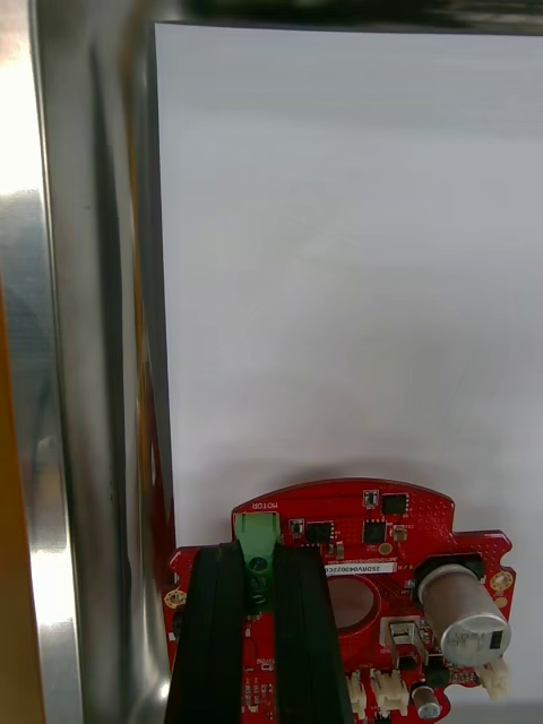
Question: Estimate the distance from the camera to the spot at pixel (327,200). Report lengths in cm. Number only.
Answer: 11.4

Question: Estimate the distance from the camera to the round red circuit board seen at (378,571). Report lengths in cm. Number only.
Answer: 11.8

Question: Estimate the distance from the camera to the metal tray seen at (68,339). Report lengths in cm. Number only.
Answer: 9.7

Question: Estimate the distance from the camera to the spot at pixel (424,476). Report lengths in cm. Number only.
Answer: 13.1

